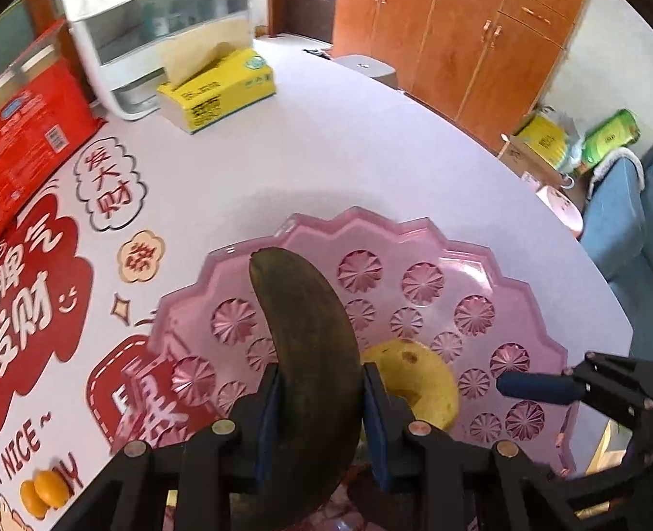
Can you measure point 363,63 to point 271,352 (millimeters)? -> 1377 millimeters
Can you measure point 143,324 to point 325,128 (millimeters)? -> 283 millimeters
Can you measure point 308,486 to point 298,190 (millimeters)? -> 245 millimeters
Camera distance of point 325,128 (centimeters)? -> 32.8 centimeters
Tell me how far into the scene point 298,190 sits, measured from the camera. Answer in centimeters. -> 27.6 centimeters
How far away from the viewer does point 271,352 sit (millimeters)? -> 179 millimeters
